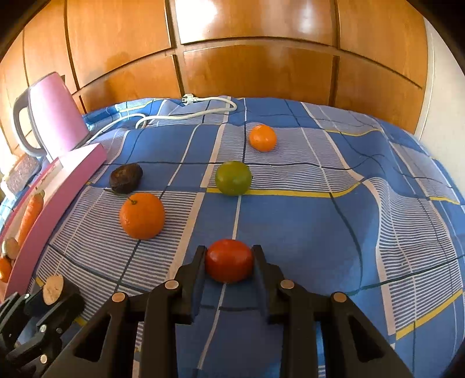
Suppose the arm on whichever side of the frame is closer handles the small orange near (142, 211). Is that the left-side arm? Yes
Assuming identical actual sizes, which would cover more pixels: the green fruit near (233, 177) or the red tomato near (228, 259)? The red tomato
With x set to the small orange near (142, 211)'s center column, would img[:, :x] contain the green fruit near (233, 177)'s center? No
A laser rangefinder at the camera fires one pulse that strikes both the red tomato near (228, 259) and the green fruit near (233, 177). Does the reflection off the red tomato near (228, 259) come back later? No
